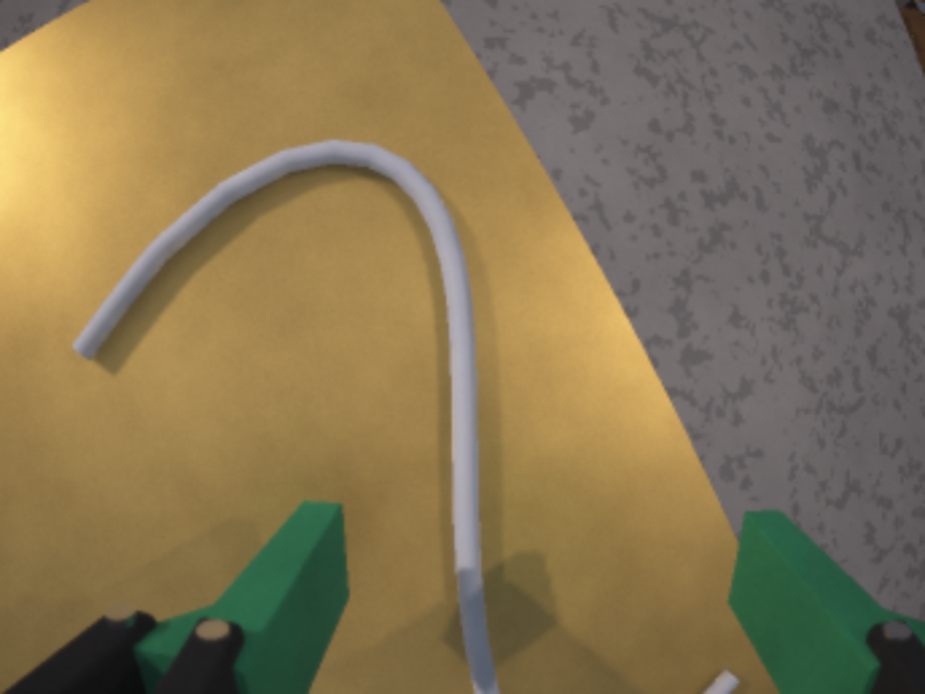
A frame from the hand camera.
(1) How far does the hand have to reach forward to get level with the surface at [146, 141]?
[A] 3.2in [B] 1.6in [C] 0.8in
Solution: [B]
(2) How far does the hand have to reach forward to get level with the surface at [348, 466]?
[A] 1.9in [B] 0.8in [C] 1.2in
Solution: [C]
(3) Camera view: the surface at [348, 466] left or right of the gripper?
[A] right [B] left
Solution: [B]
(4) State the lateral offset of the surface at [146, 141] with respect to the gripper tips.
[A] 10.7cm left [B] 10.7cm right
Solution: [A]
